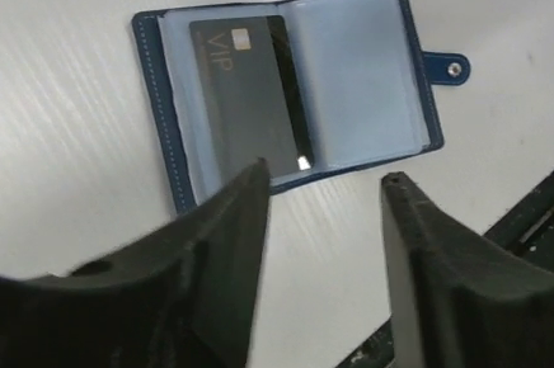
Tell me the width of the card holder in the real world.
0.100 m
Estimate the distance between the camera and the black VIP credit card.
0.256 m
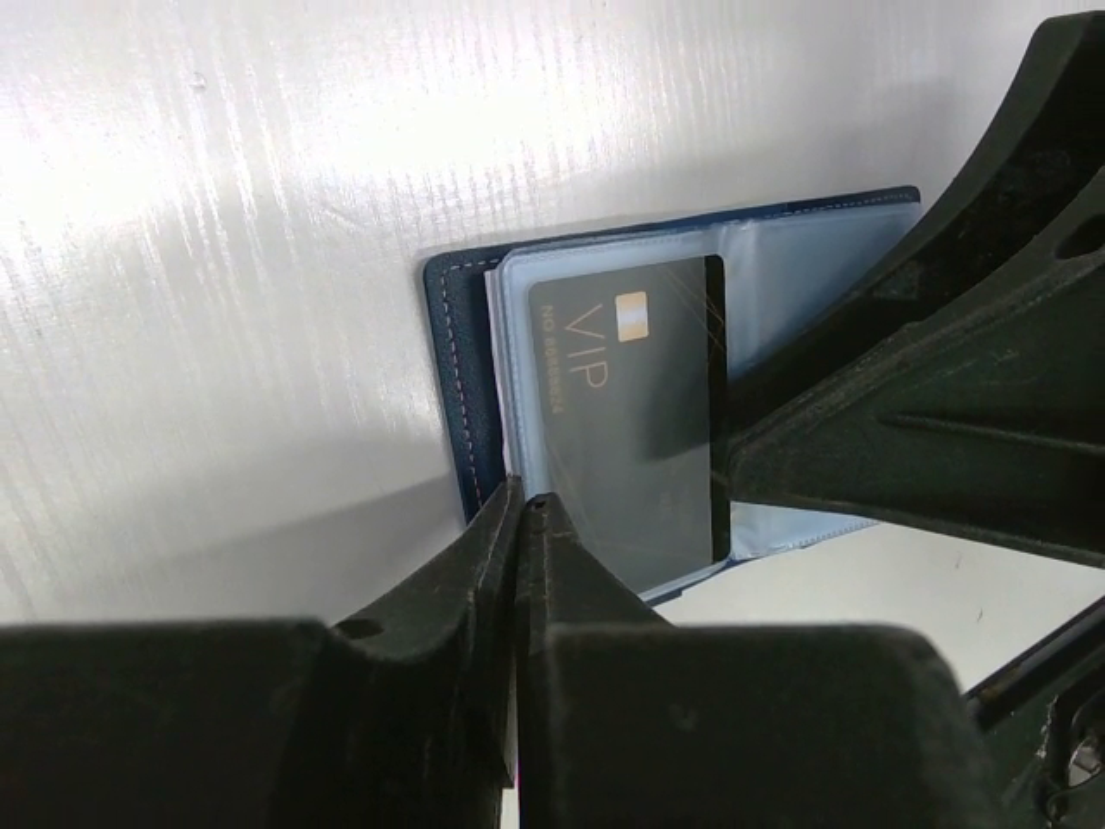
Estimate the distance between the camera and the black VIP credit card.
0.159 m
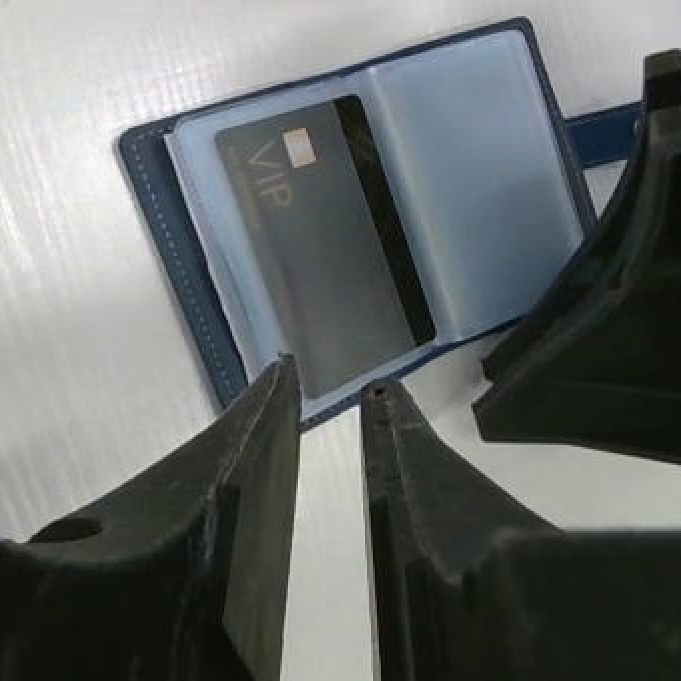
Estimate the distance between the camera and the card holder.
0.252 m
